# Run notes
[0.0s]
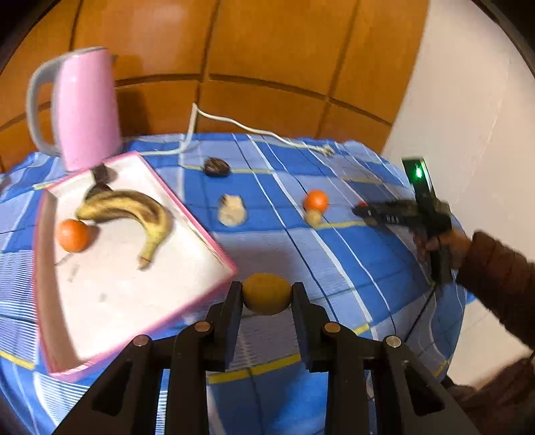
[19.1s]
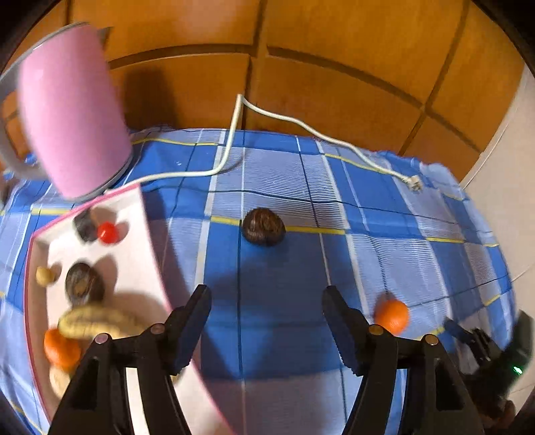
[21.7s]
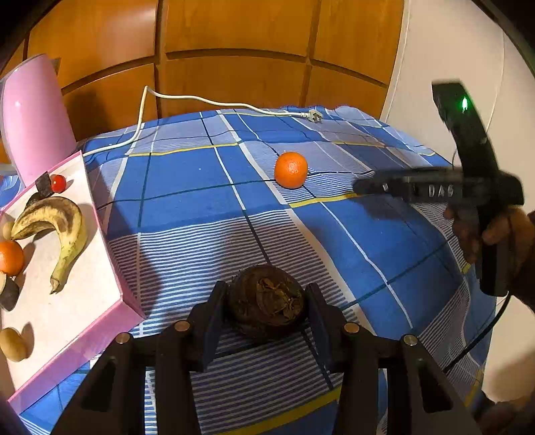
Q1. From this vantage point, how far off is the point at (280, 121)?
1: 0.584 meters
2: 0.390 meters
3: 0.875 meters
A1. 2

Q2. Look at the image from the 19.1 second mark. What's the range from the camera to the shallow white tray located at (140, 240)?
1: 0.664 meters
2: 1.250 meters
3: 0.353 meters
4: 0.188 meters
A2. 4

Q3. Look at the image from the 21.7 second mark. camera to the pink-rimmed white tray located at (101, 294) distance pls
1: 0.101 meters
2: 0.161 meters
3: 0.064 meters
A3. 1

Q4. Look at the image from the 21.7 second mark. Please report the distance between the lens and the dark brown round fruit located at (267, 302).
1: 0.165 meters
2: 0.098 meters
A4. 2

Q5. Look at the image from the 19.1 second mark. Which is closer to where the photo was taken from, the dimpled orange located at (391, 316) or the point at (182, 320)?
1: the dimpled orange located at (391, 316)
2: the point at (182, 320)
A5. 2

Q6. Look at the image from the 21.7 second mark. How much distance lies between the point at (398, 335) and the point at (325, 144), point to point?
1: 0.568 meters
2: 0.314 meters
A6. 2

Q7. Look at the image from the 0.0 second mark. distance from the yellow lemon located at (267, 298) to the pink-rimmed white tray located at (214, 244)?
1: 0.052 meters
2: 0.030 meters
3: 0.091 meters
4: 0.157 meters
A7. 3

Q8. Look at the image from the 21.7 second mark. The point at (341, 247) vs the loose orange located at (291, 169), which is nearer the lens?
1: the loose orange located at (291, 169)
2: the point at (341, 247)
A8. 2

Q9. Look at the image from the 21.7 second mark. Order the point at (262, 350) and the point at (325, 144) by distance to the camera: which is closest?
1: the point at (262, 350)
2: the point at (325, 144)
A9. 1

